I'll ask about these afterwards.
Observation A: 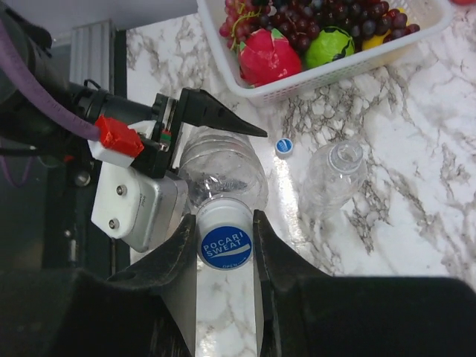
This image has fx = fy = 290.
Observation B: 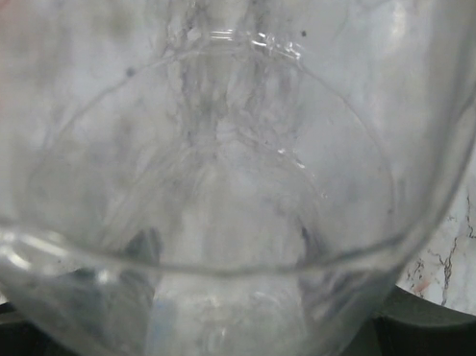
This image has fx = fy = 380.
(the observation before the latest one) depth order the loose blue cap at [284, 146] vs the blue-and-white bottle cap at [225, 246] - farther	the loose blue cap
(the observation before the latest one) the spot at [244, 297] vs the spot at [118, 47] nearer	the spot at [244, 297]
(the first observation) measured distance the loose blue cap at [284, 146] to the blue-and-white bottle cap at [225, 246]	0.38 m
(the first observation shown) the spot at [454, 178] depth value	0.45 m
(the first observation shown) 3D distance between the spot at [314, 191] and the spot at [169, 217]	0.22 m
